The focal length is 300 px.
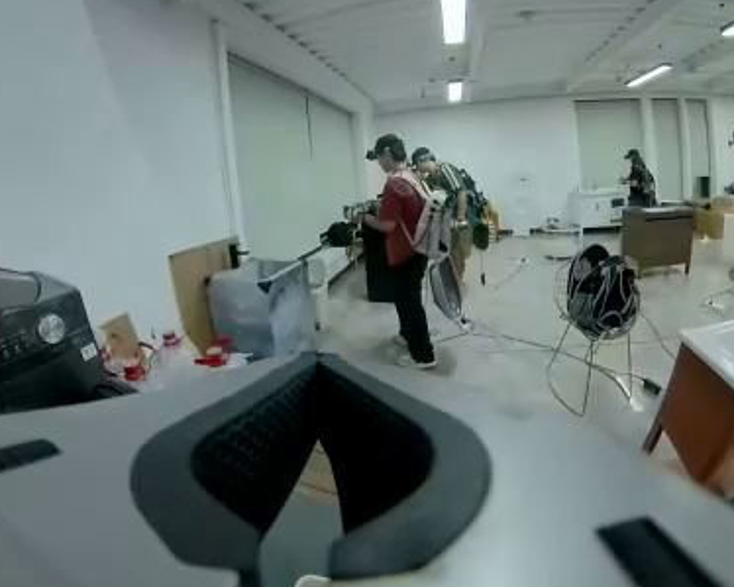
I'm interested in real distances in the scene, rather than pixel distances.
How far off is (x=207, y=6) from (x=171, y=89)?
0.80m

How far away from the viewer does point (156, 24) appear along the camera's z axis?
1.06 metres

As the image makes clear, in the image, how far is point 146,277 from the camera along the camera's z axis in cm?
142.9

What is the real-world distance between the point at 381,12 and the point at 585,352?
135.90 inches

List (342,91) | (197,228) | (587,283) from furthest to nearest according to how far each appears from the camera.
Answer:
(342,91)
(197,228)
(587,283)

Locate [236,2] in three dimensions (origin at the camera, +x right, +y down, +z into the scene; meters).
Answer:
(-1.024, -2.323, 1.530)

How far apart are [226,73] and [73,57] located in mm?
1236

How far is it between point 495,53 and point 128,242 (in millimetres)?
4682

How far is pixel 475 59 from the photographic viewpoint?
3.01m

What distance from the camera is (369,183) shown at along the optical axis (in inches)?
220.38

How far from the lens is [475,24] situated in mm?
2130

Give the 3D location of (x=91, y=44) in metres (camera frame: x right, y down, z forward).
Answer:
(-1.388, -1.173, 0.760)

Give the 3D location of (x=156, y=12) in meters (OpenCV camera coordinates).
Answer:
(-1.301, -1.683, 1.025)

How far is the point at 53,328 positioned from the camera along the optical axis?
1.546ft

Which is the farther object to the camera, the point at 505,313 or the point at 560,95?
the point at 560,95

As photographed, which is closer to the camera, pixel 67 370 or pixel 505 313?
pixel 67 370

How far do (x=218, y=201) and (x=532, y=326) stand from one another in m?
2.82

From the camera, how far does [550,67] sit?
359.3 centimetres

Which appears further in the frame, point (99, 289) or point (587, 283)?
point (587, 283)

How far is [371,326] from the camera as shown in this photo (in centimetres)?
292.3

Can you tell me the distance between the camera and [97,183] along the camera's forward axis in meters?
1.05

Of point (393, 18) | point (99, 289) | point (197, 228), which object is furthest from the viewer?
point (393, 18)

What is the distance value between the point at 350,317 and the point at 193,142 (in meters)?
2.21
